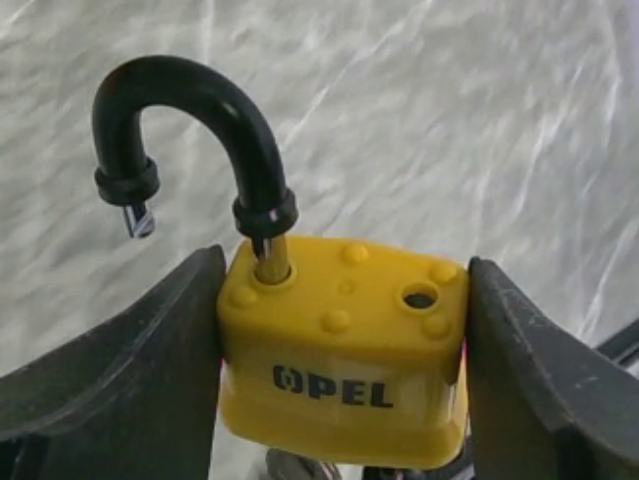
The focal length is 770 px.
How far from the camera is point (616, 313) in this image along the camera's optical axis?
2.180ft

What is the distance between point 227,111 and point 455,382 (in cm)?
6.2

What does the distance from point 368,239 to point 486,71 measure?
0.532ft

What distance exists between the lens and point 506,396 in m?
0.091

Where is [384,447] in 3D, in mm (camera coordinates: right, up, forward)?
(12, -38, 145)

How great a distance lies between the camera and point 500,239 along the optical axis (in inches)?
22.40

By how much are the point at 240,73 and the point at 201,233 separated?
9.2cm

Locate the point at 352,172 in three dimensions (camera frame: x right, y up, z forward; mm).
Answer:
(22, 43, 484)

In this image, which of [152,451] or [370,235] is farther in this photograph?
[370,235]

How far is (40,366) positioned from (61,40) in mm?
317

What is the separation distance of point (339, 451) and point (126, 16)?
0.307 m

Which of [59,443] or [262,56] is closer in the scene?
[59,443]

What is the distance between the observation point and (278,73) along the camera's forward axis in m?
0.448

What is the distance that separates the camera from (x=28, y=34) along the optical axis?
14.47 inches

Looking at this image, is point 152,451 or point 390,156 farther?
point 390,156

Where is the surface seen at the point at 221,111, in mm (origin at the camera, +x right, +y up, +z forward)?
(-14, 19, 115)

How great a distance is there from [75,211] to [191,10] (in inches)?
4.86

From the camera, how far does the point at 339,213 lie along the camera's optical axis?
480 mm

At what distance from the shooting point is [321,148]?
1.541 ft

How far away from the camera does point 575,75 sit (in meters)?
0.613

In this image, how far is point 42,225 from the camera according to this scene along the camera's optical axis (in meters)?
0.379

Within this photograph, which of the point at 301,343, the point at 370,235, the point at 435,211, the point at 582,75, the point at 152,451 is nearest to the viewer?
the point at 152,451

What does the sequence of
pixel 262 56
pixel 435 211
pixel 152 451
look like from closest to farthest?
pixel 152 451, pixel 262 56, pixel 435 211
